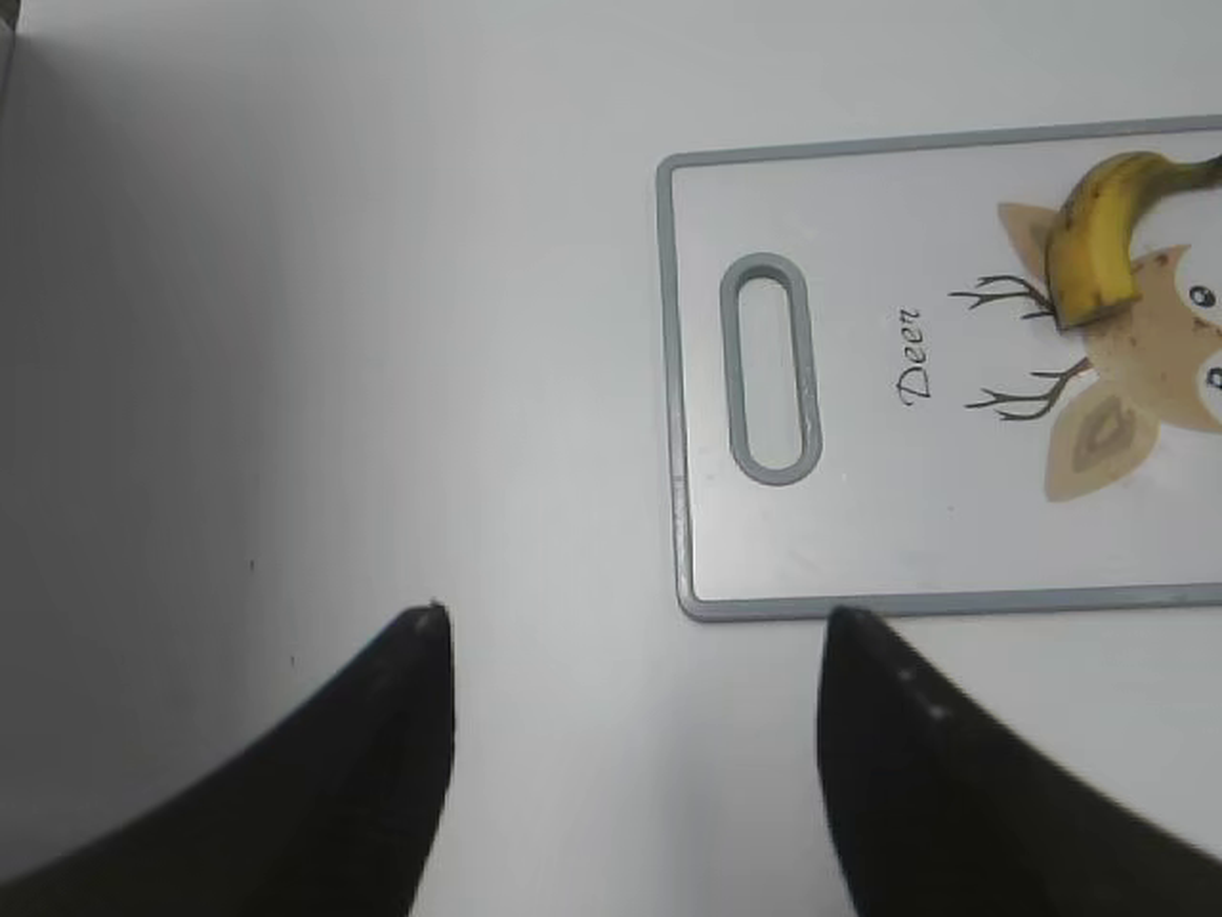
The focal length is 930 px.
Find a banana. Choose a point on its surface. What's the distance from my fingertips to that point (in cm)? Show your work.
Where the fingertips would meet: pixel (633, 682), depth ≈ 12.0 cm
Banana: pixel (1093, 285), depth ≈ 39.9 cm
Ahead = object depth - fingertip depth = 39.9 - 12.0 = 27.9 cm
Right of the fingertips ≈ 19.9 cm
Down from the fingertips ≈ -9.3 cm
Total distance = √(ahead² + right² + down²) = √(27.9² + 19.9² + (-9.3)²) = 35.5 cm
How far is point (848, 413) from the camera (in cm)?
42.3
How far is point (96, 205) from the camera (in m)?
0.49
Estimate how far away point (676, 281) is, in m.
0.45
